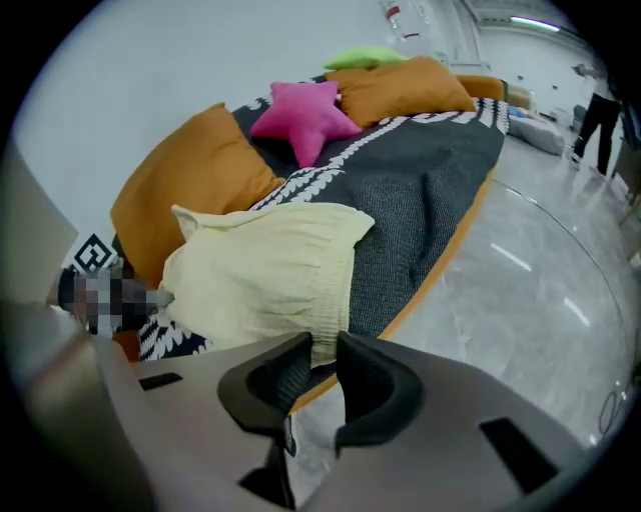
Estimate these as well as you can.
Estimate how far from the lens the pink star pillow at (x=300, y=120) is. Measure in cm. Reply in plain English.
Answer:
36.1cm or so.
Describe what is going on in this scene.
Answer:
A gripper with black jaws is facing a couch or bed draped with a dark, white-patterned cover. Cushions and a pale yellow knitted item lie on top of it. Behind it is a bright room with white walls and a shiny floor, where a person in dark trousers stands off to the right.
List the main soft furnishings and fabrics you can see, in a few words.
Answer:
Orange cushions, star cushion, green cushion, dark patterned cover, pale yellow garment
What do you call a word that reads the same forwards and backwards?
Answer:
It is called a palindrome.
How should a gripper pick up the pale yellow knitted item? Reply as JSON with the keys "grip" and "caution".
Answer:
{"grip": "Pinch a loose fold or edge of the fabric and lift slowly", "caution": "Avoid catching the dark cover underneath or snagging the knit"}
